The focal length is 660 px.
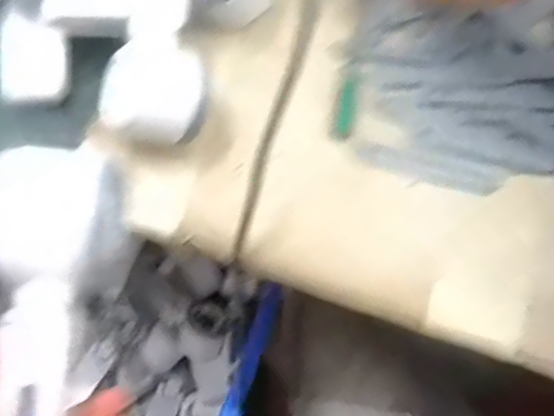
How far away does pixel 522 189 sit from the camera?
0.458m

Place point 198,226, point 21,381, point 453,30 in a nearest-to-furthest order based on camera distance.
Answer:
point 21,381 < point 198,226 < point 453,30

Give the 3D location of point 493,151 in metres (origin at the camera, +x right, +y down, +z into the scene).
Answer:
(0.139, -0.037, 0.467)

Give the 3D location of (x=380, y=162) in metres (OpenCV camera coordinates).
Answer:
(0.066, -0.030, 0.460)

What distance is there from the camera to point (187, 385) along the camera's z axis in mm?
906

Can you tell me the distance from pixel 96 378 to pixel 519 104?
1.875 ft

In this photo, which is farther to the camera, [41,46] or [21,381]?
[41,46]

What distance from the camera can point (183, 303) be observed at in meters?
0.845

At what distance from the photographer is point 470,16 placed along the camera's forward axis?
49.2cm

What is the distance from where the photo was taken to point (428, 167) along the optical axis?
0.462 metres

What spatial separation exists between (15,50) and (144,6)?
0.095 m

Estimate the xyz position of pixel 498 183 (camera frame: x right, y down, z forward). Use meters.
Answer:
(0.140, -0.015, 0.460)

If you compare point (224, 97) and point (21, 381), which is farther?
point (224, 97)

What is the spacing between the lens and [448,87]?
1.572ft

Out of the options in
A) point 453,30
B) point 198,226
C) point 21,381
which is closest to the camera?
point 21,381

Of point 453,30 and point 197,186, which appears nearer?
point 197,186

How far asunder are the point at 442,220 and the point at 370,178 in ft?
0.173

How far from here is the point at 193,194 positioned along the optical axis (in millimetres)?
429

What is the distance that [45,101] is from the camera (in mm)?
428

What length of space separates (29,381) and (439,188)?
0.981ft

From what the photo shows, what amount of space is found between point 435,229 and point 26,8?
31.1cm

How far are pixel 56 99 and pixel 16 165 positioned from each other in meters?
0.177

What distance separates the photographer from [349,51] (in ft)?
1.567
